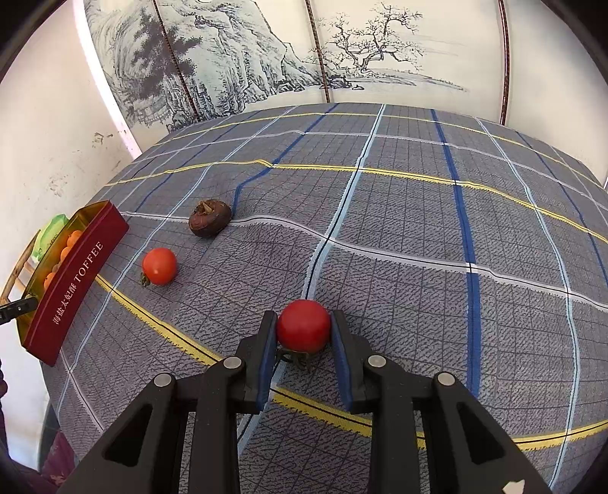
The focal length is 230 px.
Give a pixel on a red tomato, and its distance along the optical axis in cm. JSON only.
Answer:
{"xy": [303, 326], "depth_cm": 10.5}

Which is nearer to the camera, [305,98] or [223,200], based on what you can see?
[223,200]

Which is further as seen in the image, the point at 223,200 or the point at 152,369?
the point at 223,200

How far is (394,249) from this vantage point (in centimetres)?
15.4

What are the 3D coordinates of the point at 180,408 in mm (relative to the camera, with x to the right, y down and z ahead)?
(-42, 52, 60)

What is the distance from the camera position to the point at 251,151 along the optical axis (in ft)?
1.053

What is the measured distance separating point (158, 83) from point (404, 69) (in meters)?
0.865

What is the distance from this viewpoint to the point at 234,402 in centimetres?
6.5

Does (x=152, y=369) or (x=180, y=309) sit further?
(x=180, y=309)

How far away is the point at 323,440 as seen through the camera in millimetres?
89

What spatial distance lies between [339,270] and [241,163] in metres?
0.220

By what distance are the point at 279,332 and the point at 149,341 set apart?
0.112 metres

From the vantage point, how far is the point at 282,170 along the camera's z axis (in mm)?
256

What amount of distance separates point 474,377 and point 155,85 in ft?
3.702

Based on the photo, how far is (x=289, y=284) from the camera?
0.476 feet

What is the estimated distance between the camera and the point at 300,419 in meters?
0.098

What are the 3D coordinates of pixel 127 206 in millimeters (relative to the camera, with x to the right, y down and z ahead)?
(-304, -89, 316)

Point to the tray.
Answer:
(76, 274)

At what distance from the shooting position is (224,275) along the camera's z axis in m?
0.161

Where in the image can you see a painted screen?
[266,57]

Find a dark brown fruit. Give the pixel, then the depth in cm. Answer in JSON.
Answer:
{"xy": [210, 217], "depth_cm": 18.8}
